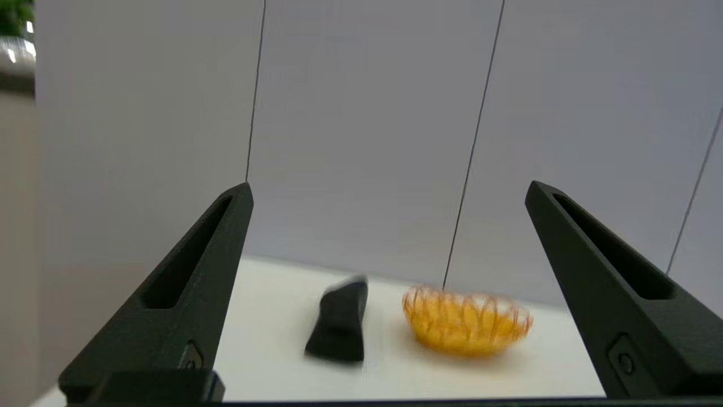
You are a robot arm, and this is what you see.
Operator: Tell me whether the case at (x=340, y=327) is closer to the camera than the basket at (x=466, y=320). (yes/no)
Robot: Yes.
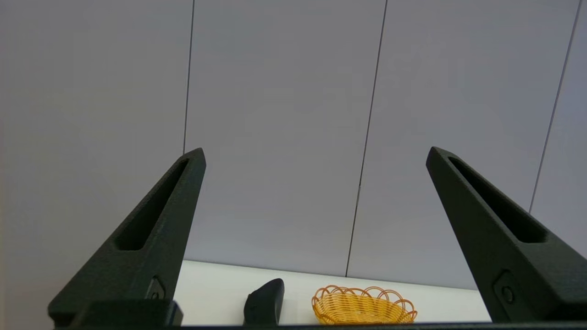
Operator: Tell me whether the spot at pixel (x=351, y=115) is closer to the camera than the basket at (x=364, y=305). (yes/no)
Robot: No.
